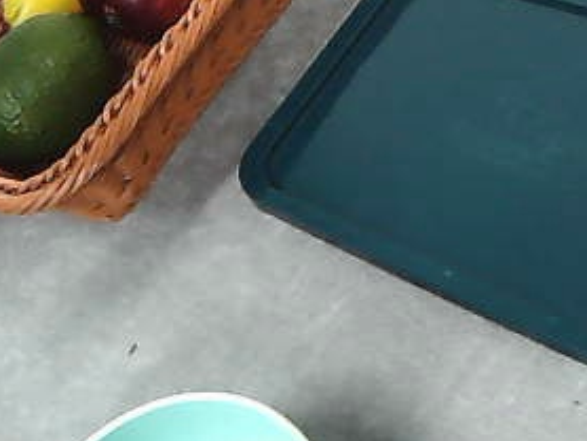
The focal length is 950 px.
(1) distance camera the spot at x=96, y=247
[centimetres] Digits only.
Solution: 47.4
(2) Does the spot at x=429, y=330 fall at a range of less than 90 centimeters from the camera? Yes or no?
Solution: yes
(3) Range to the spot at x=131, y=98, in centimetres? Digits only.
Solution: 42.7
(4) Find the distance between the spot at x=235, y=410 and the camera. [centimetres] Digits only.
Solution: 32.8
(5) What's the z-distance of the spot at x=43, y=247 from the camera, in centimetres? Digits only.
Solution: 48.8
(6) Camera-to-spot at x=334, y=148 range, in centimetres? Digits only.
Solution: 44.7
